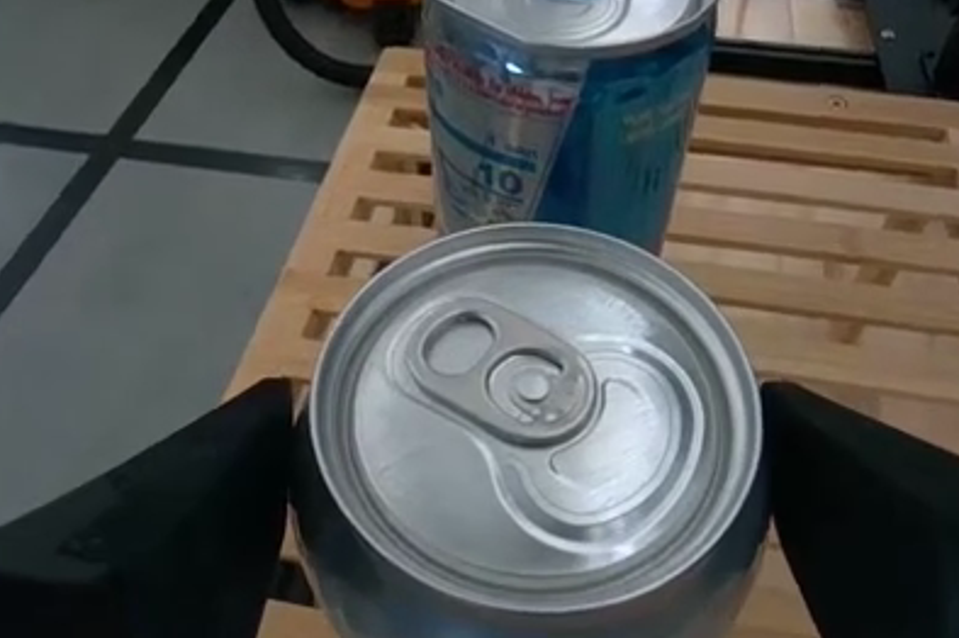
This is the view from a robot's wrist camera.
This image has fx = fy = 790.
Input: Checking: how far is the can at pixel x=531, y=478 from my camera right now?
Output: 9.1 cm
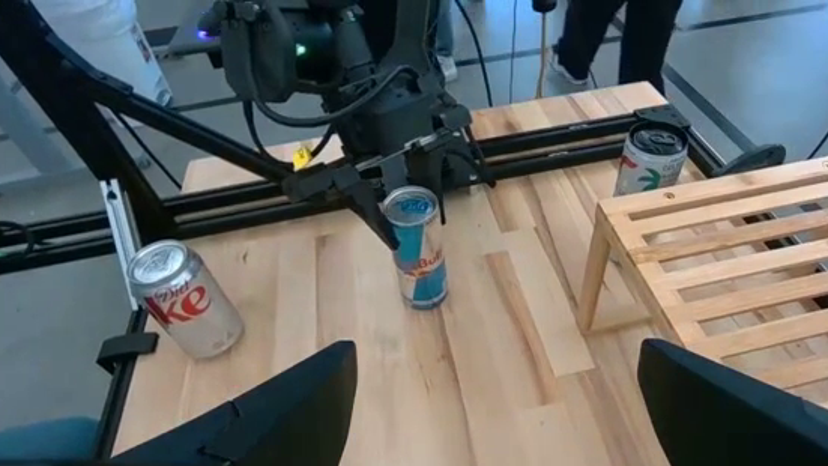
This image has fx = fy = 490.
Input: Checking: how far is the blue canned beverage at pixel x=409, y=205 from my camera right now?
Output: 45.3 cm
